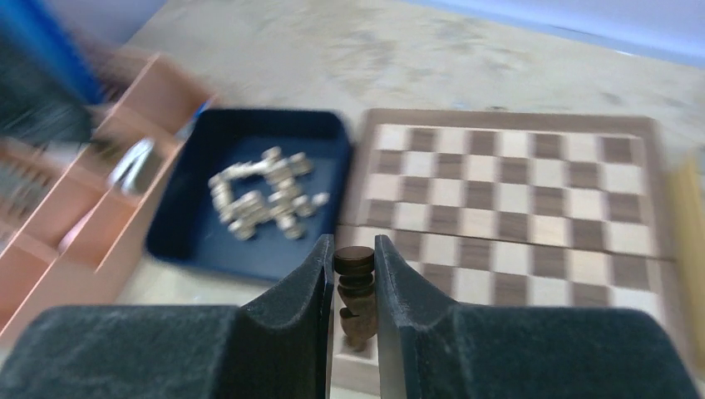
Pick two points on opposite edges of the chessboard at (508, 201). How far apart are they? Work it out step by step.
Physical size ≈ 28.6 cm
Edge pixels: (352, 171), (669, 232)
Size in pixels = √((669 - 352)² + (232 - 171)²) = 323 px
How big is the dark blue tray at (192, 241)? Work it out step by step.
Physical size ≈ 18.4 cm
Edge pixels: (234, 273), (264, 109)
Size in pixels = √((264 - 234)² + (273 - 109)²) = 167 px
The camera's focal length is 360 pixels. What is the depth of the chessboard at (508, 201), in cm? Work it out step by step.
Distance from the camera = focal length · physical size / size in pixels = 360 · 28.6 / 323 = 31.9 cm
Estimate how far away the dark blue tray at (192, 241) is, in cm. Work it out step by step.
Distance from the camera = focal length · physical size / size in pixels = 360 · 18.4 / 167 = 39.7 cm
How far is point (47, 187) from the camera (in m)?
0.47
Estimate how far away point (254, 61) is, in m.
0.52
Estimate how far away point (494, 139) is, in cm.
36.7
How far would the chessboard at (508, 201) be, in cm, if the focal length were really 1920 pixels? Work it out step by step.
Distance from the camera = focal length · physical size / size in pixels = 1920 · 28.6 / 323 = 170.0 cm
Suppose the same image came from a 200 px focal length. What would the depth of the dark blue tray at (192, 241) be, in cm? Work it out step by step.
Distance from the camera = focal length · physical size / size in pixels = 200 · 18.4 / 167 = 22.0 cm
